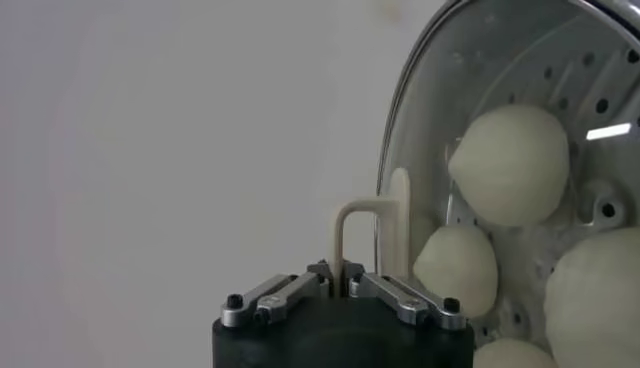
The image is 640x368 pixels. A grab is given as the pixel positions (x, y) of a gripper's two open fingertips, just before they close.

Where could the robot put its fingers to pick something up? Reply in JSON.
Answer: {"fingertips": [[497, 231], [517, 93]]}

